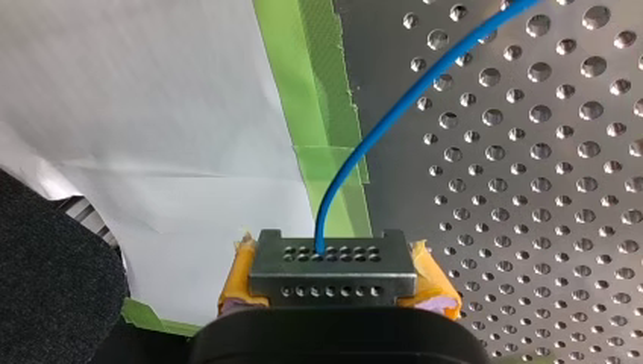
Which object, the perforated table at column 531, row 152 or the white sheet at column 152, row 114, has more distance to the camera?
The white sheet.
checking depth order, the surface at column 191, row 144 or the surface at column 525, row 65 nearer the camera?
The surface at column 525, row 65.
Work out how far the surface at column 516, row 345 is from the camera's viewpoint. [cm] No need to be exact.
Approx. 31 centimetres.
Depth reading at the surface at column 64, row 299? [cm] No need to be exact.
Approx. 43 centimetres.
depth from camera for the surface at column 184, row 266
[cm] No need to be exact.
Approx. 42 centimetres.
